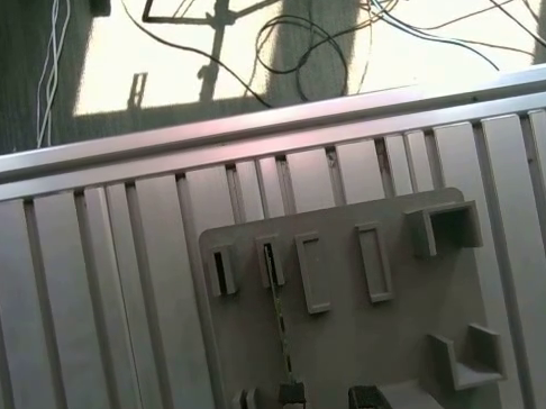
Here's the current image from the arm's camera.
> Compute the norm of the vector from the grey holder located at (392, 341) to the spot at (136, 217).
22.0 cm
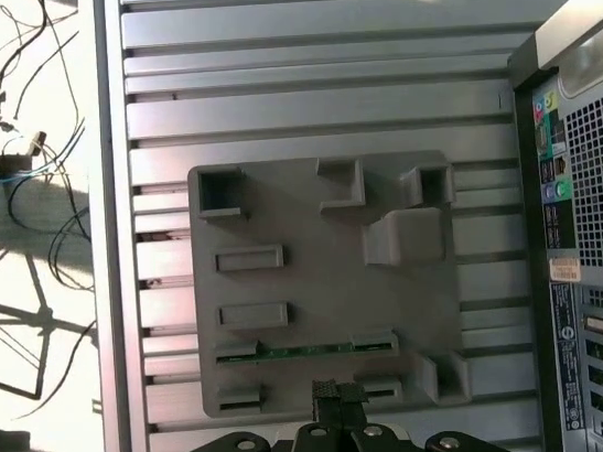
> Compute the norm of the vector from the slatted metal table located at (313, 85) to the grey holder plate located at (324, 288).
17.3 cm
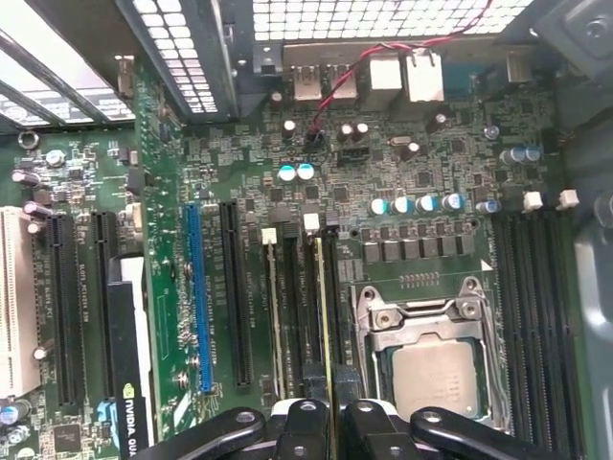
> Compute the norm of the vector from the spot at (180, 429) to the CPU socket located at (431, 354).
12.4 cm
